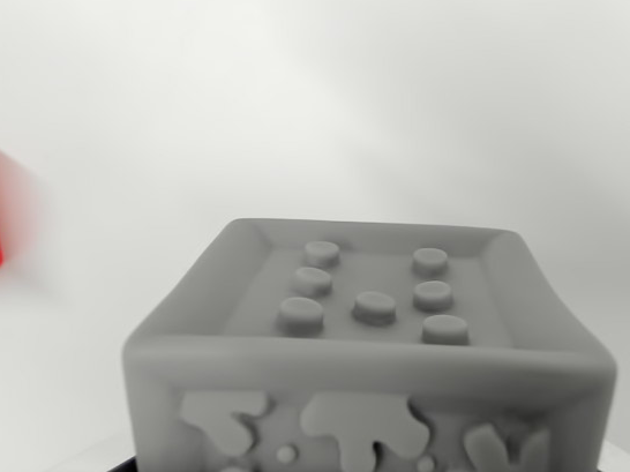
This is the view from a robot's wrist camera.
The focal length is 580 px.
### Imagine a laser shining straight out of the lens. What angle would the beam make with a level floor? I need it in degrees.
74°.

